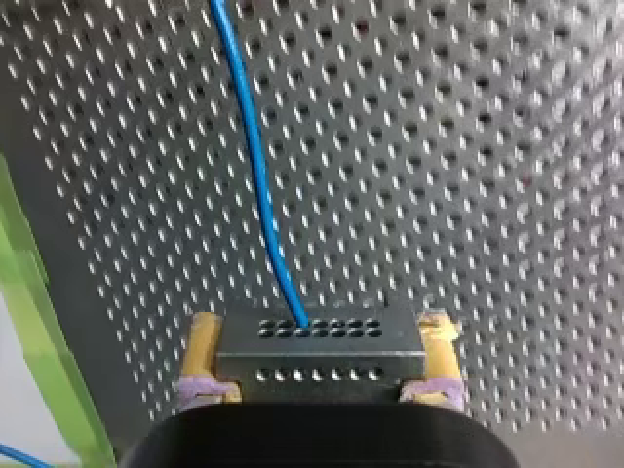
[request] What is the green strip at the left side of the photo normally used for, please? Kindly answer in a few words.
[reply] Sticking or masking things
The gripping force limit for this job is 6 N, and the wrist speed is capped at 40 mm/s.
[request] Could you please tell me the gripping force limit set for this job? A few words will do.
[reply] 6 N
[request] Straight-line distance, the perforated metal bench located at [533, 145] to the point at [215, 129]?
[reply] Approx. 7.2in.
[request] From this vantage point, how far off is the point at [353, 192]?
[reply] Approx. 14.0in.
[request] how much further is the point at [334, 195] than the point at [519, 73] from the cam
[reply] Approx. 2.0in.
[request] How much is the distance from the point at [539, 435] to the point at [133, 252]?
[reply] Approx. 12.4in.
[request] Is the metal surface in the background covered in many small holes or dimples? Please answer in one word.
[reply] Yes
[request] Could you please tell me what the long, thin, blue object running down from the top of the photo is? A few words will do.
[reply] A blue cable or wire
